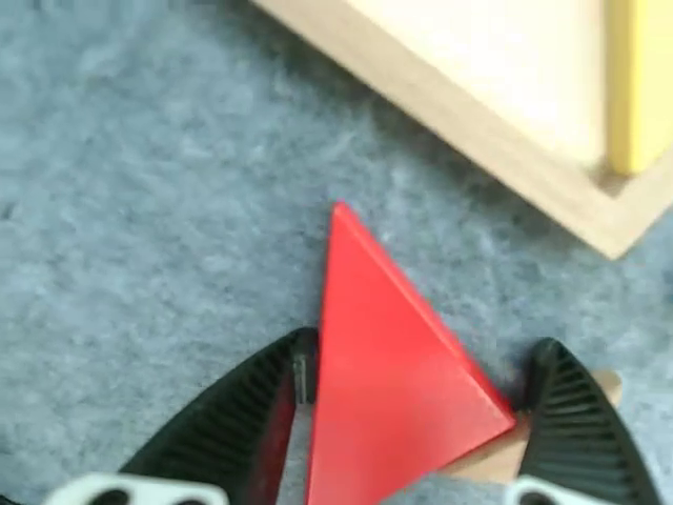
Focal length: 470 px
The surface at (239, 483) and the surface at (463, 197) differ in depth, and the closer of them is the surface at (239, 483).
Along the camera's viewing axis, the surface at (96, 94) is 99 millimetres out.
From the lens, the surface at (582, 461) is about 80 millimetres away.
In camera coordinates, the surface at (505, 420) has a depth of 109 millimetres.
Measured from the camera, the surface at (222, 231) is 109 millimetres away.
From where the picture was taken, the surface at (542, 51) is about 92 millimetres away.
